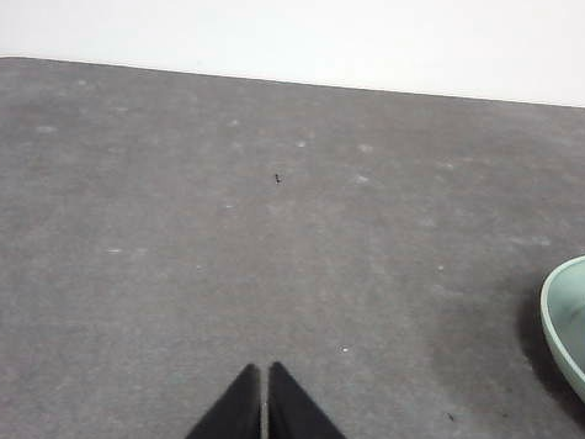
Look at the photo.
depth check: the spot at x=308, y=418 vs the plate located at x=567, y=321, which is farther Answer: plate located at x=567, y=321
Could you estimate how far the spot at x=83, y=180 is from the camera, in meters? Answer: 0.425
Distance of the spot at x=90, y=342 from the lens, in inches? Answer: 11.1
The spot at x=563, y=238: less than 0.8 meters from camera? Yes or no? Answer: Yes
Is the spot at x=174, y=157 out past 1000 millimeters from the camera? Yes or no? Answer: No
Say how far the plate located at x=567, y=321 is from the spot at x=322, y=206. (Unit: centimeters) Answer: 18.8
